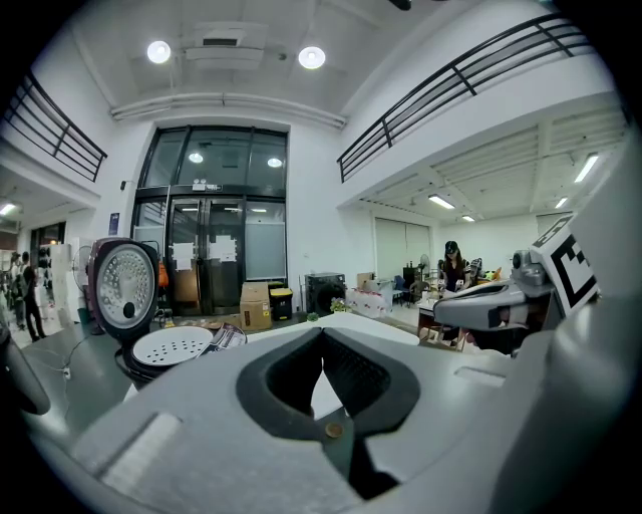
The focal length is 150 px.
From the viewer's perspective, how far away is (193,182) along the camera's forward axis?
2.588 m

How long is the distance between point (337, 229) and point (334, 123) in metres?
3.004

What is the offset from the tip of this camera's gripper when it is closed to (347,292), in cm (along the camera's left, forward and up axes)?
(-63.1, 318.5, -77.9)

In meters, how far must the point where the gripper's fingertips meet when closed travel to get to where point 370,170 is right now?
2.958

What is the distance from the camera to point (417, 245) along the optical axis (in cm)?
502.1

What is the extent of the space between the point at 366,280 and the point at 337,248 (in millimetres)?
1189

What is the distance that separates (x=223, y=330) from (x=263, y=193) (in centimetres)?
340.3

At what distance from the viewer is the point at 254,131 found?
10.206ft

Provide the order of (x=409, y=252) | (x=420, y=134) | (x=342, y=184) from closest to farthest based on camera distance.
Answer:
1. (x=420, y=134)
2. (x=342, y=184)
3. (x=409, y=252)

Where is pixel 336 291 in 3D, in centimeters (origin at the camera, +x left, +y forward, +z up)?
(-30.7, 259.3, -63.3)

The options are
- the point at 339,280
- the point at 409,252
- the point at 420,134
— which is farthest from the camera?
the point at 409,252

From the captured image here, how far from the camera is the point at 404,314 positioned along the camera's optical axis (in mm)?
3191

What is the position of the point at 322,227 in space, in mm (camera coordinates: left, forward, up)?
(-80, 3455, 653)

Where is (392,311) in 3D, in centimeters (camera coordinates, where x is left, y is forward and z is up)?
(-184.9, 344.6, -141.2)

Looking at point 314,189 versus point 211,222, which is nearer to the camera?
point 211,222

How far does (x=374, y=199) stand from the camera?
12.366ft

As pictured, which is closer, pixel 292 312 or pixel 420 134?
pixel 420 134

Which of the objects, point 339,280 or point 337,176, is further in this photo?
point 337,176

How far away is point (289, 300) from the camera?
9.136ft

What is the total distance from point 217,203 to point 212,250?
40.19 inches

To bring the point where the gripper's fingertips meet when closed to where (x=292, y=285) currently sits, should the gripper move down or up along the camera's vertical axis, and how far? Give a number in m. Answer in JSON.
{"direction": "down", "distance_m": 0.591}

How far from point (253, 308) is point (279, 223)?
1.971 metres

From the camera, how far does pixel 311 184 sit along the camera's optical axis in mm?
3362

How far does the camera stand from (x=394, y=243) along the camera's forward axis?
4.491 m

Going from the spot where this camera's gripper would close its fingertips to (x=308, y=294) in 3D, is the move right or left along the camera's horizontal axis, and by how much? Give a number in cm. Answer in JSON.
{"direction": "left", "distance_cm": 20.4}

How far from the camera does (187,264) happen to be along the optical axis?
99.29 inches

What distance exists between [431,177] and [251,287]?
3884 mm
